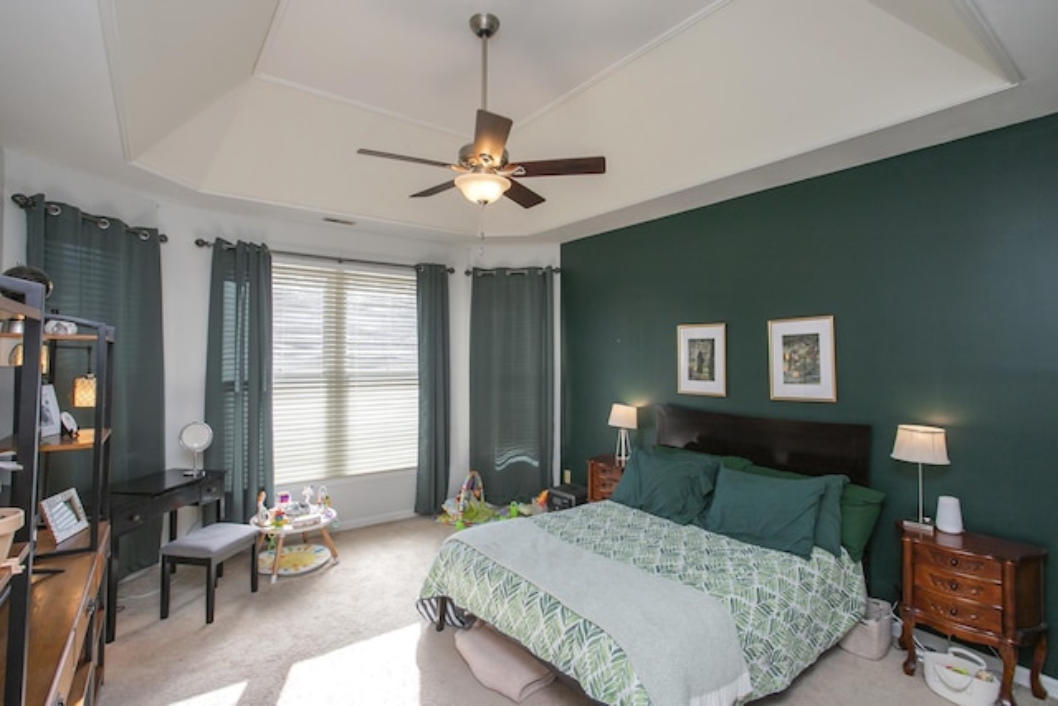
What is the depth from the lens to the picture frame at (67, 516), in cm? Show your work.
Opposite edges: (55, 494), (73, 537)
True size across the line of sight ≈ 19.9 cm
Size in the image = √((73 - 55)² + (537 - 494)²) = 47 px
Focal length ≈ 520 px
Distance = focal length × true size / size in the image = 520 × 19.9 / 47 = 220.2 cm
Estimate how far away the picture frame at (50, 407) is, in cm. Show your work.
Opposite edges: (50, 383), (50, 437)
True size across the line of sight ≈ 24.3 cm
Size in the image = 437 - 383 = 54 px
Distance = focal length × true size / size in the image = 520 × 24.3 / 54 = 234.0 cm
